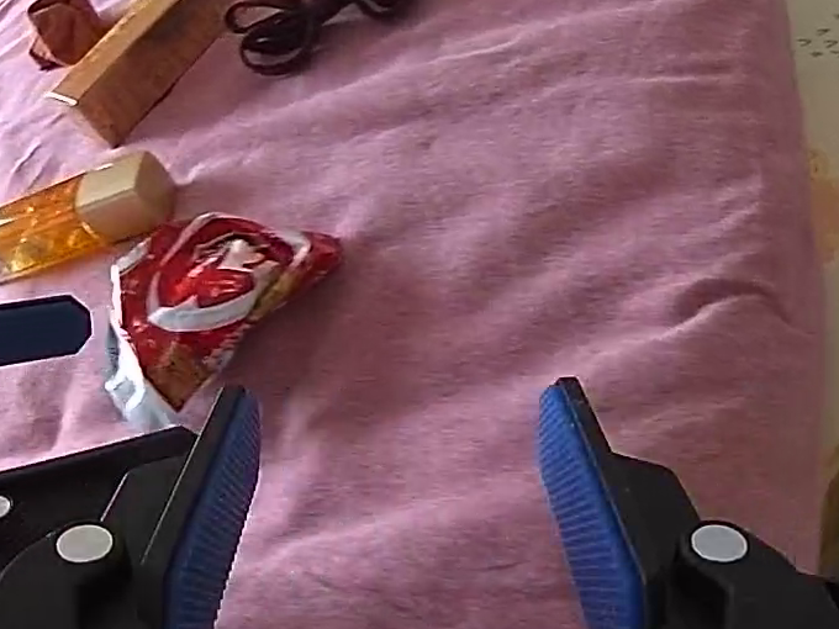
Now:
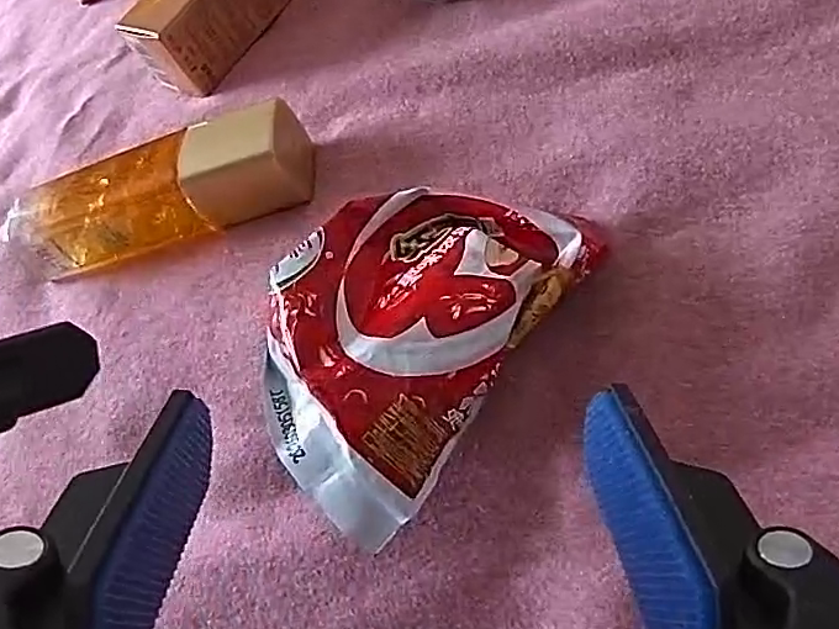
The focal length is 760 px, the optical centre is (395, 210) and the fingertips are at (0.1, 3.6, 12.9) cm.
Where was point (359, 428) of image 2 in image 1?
[149, 364]
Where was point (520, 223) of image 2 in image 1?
[272, 237]
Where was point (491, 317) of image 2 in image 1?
[237, 296]
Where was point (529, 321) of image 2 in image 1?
[270, 302]
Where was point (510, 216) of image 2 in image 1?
[266, 232]
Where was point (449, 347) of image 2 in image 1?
[207, 314]
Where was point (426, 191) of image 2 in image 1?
[216, 215]
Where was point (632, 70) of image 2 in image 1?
[393, 128]
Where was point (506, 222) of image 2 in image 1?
[265, 236]
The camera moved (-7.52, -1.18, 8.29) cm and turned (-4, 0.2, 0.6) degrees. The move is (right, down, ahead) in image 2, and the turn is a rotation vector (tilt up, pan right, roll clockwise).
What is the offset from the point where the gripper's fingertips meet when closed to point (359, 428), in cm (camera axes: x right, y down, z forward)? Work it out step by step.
In image 1: (149, 364)
Lens distortion: too large to triangulate
Depth by eye ≈ 16.1 cm
Right of the camera ≈ -0.8 cm
Down from the camera ≈ 4.8 cm
Offset = (right, down, depth) − fingertips = (-0.8, 4.8, 16.1) − (0.1, 3.6, 12.9) = (-0.9, 1.2, 3.2) cm
Between the fingers? no
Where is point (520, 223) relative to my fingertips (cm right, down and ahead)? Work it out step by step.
In image 1: (272, 237)
Lens distortion: small
Corrected for the turn = (272, 237) rotated by (4, -0.2, -0.6) degrees = (269, 185)
Shift in x = 269 − 520 = -251 px
Pixels from centre = 269 − 395 = -126 px
Depth = (focal length × move right − pixels from centre × move ahead) ÷ shift = (760 × (-7.52) − (-126) × 8.29) ÷ (-251) = (-5715.2 − (-1044.54)) ÷ (-251) = -4670.66 ÷ (-251) = 18.6 cm
Right of the camera = (x − centre x) × depth ÷ focal length = (520 − 395) × 18.6 ÷ 760 = 3.1 cm
Down from the camera = (y − centre y) × depth ÷ focal length = (223 − 210) × 18.6 ÷ 760 = 0.3 cm
Offset = (right, down, depth) − fingertips = (3.1, 0.3, 18.6) − (0.1, 3.6, 12.9) = (3.0, -3.3, 5.7) cm
Between the fingers? no
